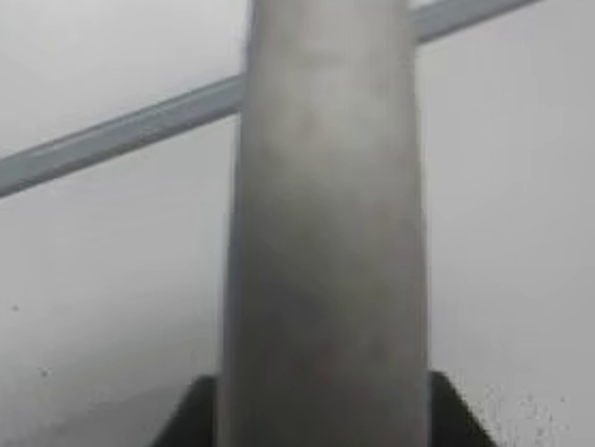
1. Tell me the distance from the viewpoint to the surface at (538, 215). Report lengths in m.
0.311 m.
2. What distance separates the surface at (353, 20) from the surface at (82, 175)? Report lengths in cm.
22.8 cm or so.
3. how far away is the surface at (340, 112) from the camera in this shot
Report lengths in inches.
Approximately 3.2 in.
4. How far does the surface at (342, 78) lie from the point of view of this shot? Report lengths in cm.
That's 8.2 cm.
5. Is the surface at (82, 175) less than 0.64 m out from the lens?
yes
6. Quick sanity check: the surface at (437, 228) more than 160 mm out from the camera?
yes
